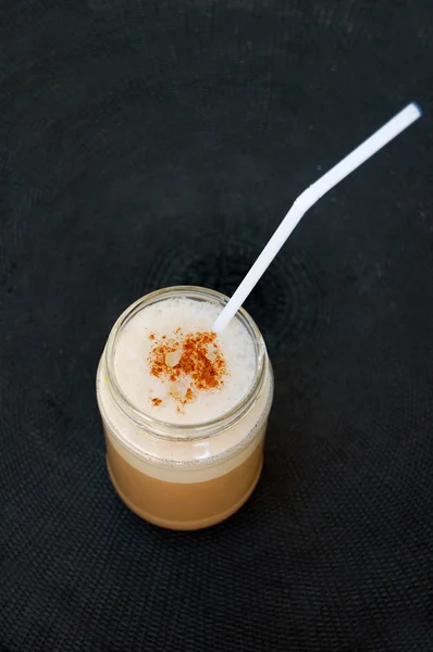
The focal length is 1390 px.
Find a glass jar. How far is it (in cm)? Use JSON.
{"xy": [184, 451], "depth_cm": 61.4}
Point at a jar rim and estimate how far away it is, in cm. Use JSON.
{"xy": [190, 426], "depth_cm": 59.7}
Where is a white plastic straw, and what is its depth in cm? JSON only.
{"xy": [309, 201], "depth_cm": 55.9}
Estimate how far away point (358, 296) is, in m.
0.741
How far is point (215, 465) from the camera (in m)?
0.624
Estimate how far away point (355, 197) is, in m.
0.755
